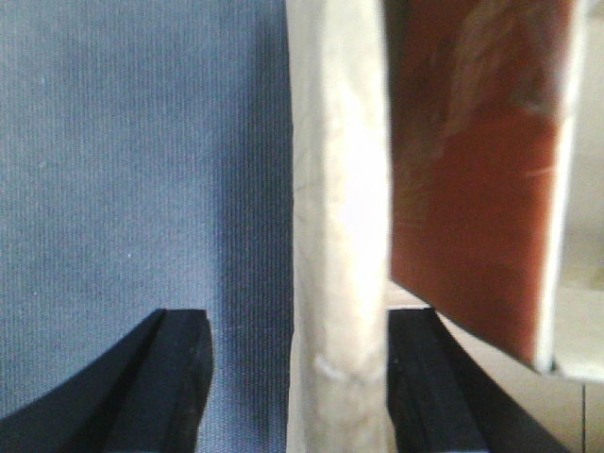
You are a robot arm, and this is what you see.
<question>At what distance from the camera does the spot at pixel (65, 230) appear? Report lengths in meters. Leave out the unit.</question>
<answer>0.227</answer>
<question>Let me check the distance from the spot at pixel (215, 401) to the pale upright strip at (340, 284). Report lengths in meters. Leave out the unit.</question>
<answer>0.187</answer>
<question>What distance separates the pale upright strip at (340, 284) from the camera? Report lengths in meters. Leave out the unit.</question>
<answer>0.073</answer>
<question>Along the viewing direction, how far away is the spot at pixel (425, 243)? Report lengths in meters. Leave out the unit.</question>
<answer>0.130</answer>
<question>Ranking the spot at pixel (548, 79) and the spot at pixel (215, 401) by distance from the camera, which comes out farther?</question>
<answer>spot at pixel (215, 401)</answer>
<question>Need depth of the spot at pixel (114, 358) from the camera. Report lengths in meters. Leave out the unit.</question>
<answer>0.090</answer>
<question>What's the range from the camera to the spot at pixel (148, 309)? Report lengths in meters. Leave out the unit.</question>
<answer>0.231</answer>
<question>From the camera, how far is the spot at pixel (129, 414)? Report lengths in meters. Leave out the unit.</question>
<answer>0.075</answer>
